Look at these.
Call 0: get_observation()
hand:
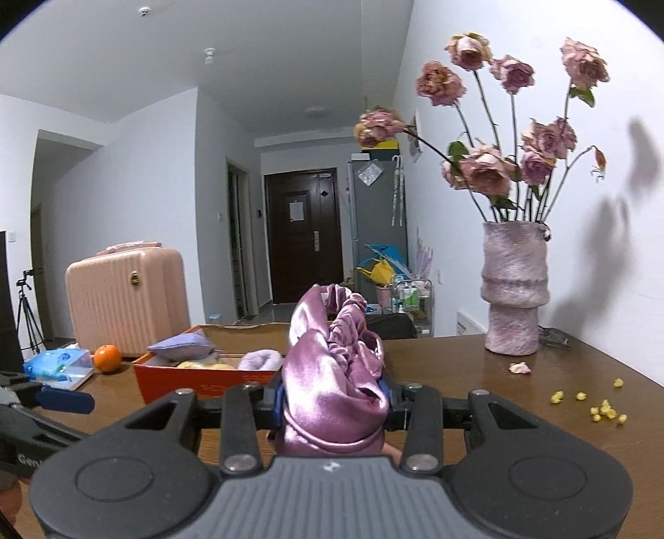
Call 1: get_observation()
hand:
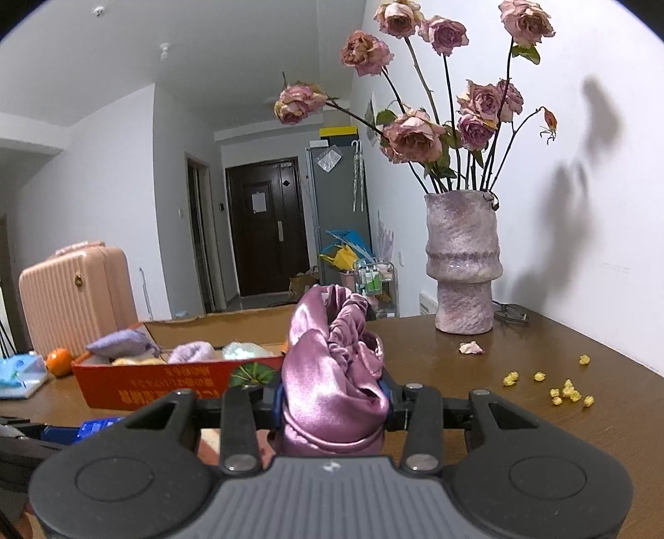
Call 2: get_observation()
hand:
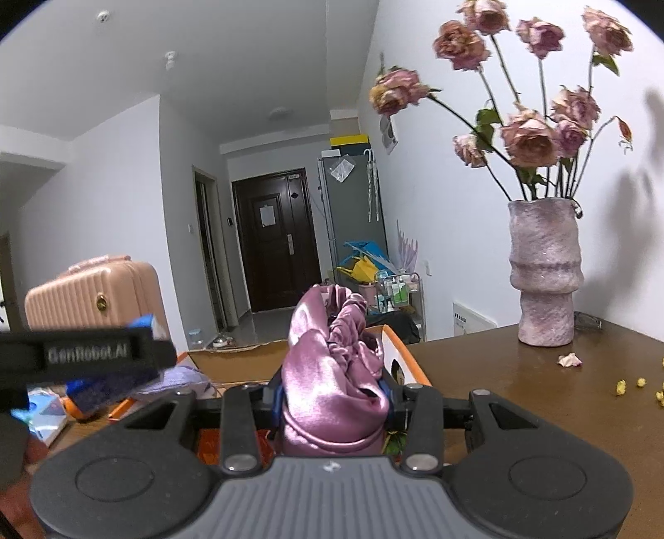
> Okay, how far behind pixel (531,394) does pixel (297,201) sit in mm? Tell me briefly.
4313 millimetres farther.
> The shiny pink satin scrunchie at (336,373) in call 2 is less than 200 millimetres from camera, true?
yes
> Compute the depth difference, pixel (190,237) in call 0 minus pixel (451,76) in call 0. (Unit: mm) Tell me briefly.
2362 millimetres farther.
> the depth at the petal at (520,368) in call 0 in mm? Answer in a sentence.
It's 423 millimetres away.
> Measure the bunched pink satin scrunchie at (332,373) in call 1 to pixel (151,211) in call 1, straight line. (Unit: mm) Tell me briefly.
roughly 3034 millimetres
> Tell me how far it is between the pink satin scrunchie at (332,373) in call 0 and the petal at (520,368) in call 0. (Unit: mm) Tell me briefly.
~444 millimetres
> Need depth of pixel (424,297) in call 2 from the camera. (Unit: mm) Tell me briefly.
1971 millimetres, roughly.
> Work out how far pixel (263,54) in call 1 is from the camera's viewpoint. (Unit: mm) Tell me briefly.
Depth: 2195 millimetres.
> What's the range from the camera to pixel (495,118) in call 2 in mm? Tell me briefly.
Somewhere near 308 millimetres.
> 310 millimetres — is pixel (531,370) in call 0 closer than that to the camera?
no
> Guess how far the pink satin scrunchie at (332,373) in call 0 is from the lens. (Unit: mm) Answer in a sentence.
I'd estimate 107 millimetres.
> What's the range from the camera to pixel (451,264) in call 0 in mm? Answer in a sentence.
Its depth is about 1600 millimetres.
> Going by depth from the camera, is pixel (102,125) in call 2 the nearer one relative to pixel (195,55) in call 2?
no
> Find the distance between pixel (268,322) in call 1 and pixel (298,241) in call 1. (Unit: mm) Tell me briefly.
roughly 4397 millimetres
